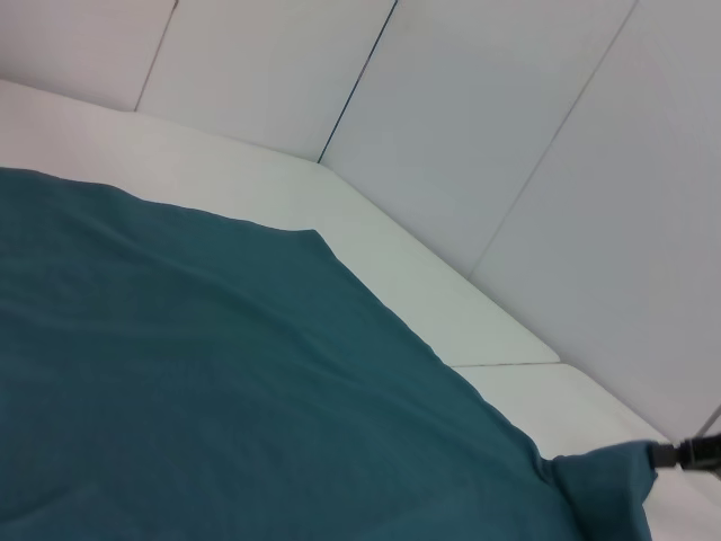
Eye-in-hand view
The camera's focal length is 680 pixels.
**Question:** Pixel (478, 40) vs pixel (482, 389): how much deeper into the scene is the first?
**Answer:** 0.339 meters

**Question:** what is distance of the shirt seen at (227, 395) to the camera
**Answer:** 0.477 meters

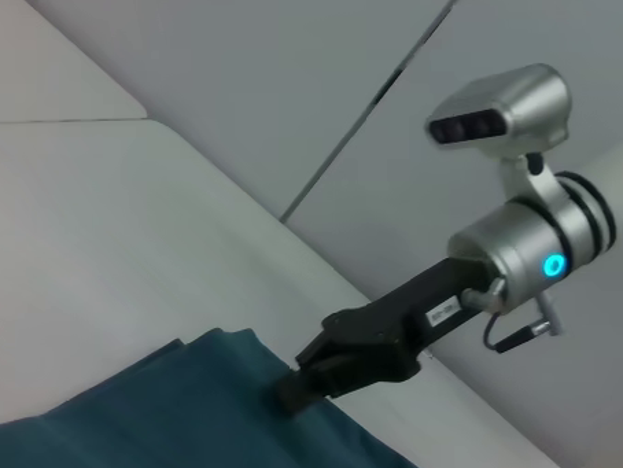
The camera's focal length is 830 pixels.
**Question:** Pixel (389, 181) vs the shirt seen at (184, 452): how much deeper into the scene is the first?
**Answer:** 0.396 meters

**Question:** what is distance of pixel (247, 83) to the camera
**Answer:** 0.865 meters

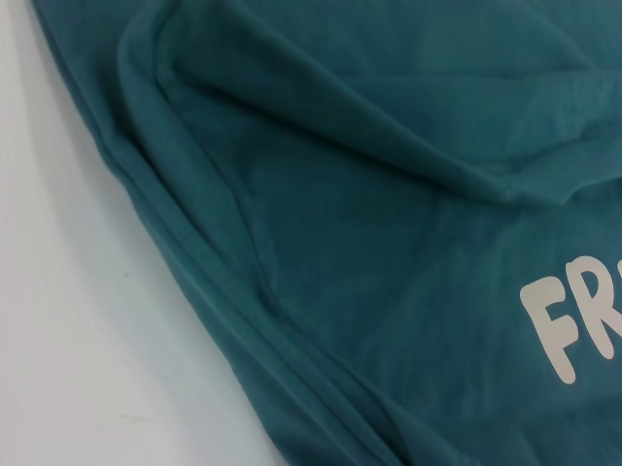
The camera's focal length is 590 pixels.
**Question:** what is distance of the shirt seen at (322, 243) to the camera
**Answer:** 0.242 meters

